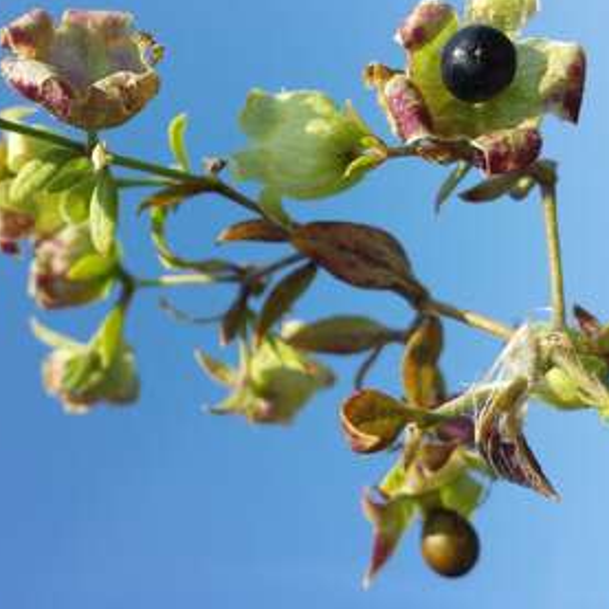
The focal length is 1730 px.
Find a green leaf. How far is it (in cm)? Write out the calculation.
Location: (339, 335)
Edges: (280, 335), (401, 335)
Apparent size = 401 - 280 = 121 px
True size ≈ 1.3 cm
Distance from the camera = focal length · true size / apparent size = 1730 · 1.3 / 121 = 18.6 cm
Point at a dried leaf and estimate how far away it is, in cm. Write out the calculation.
Location: (359, 256)
Edges: (293, 229), (425, 291)
Apparent size = √((425 - 293)² + (291 - 229)²) = 146 px
True size ≈ 1.5 cm
Distance from the camera = focal length · true size / apparent size = 1730 · 1.5 / 146 = 17.8 cm
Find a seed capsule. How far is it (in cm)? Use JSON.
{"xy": [478, 62], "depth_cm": 16.0}
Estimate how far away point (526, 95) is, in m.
0.163
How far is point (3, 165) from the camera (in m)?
0.184
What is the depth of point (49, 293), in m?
0.204
